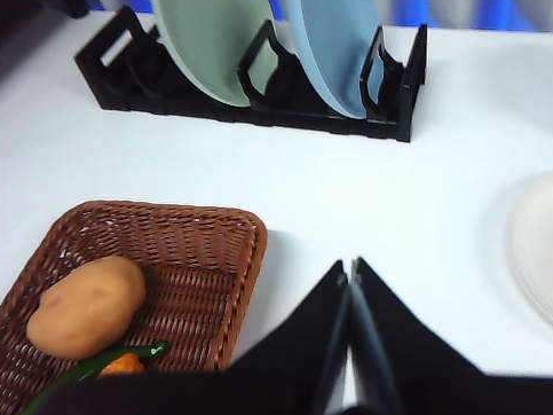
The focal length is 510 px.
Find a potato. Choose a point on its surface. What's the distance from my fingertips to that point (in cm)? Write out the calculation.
Where the fingertips would meet: pixel (354, 298), depth ≈ 12.3 cm
Potato: pixel (85, 312), depth ≈ 38.3 cm
Forward = object depth - fingertip depth = 38.3 - 12.3 = 26.0 cm
Right of the fingertips ≈ -19.6 cm
Down from the fingertips ≈ 7.2 cm
Distance = √(forward² + right² + down²) = √(26.0² + (-19.6)² + 7.2²) = 33.3 cm
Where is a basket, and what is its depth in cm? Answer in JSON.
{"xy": [197, 256], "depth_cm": 46.2}
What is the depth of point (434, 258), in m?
0.474
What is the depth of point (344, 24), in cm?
59.4
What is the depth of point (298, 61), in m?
0.657
